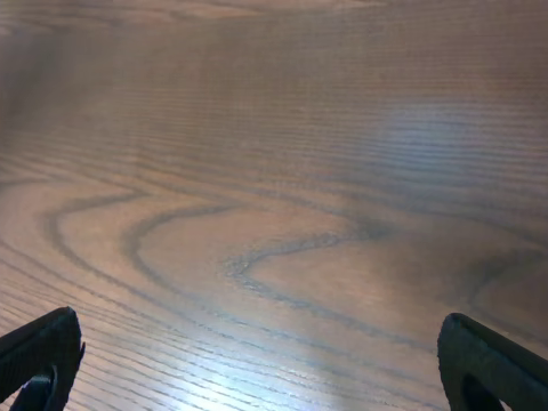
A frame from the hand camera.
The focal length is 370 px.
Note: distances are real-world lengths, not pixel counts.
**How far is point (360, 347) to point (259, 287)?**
7.3 cm.

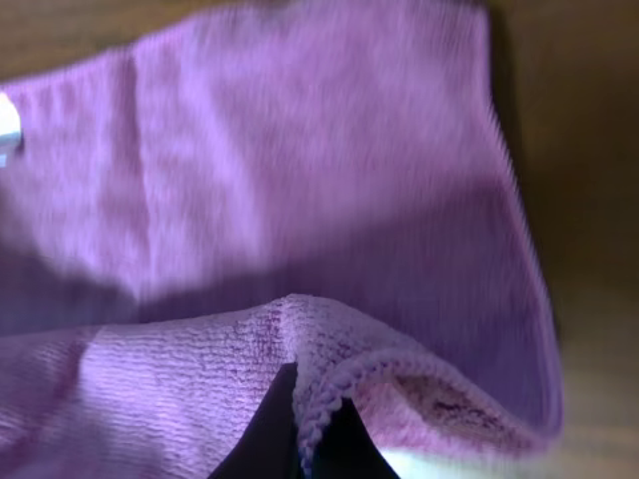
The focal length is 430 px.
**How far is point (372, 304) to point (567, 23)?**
10.5 cm.

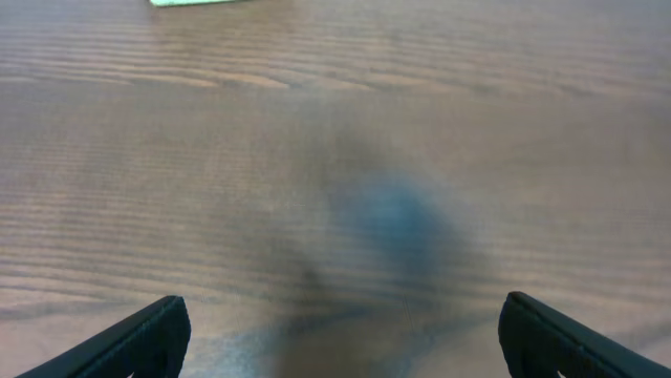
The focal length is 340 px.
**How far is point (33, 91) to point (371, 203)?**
30.5 cm.

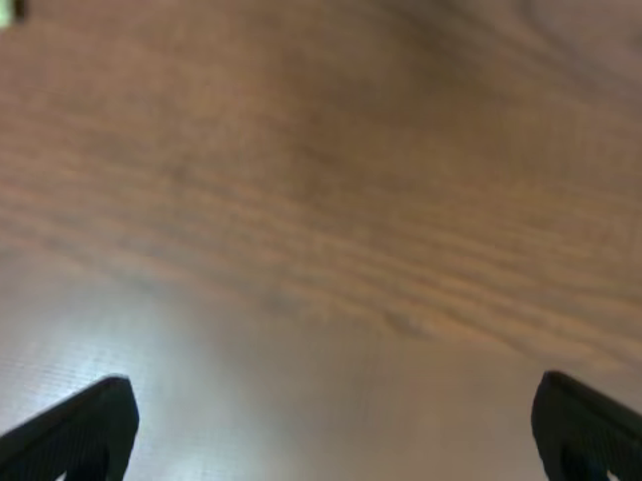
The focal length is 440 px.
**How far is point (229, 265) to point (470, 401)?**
19.0 cm.

